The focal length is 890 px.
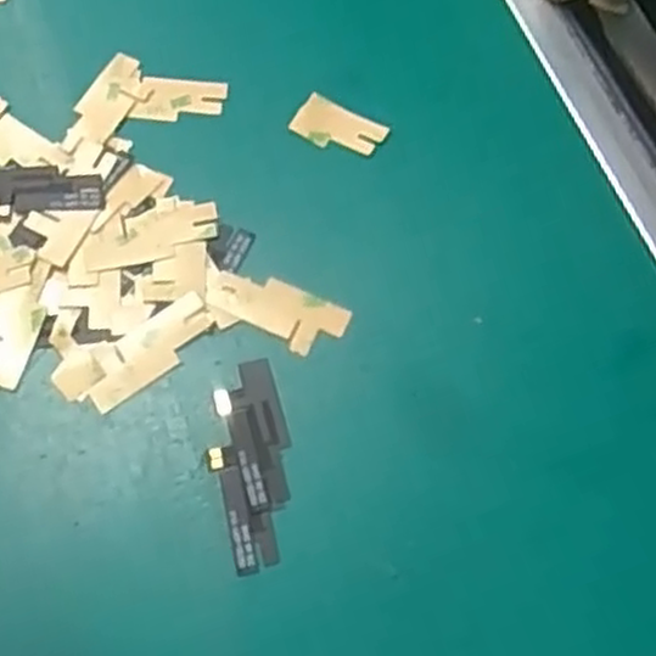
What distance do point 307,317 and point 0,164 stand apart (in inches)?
4.19

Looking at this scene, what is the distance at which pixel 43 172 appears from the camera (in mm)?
266

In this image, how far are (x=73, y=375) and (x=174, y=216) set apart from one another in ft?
0.186

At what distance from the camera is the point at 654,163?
11.20 inches

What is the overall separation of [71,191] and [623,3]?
0.192 meters

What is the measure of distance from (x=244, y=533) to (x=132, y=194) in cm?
10.5

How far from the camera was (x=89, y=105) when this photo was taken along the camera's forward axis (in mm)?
275

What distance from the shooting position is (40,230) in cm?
26.0

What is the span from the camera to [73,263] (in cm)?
25.7

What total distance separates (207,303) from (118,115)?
71 mm

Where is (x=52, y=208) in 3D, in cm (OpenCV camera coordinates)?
(-8.3, -3.6, 26.2)

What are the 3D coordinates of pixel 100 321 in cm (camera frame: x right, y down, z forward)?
(-6.6, -0.2, 25.4)

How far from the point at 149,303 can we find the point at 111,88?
7.5 cm

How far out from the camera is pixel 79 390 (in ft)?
0.810

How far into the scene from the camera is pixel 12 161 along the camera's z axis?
267 mm

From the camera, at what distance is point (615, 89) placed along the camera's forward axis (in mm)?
289

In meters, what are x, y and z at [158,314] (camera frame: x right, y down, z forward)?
(-0.049, -0.004, 0.254)

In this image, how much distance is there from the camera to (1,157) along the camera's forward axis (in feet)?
0.878
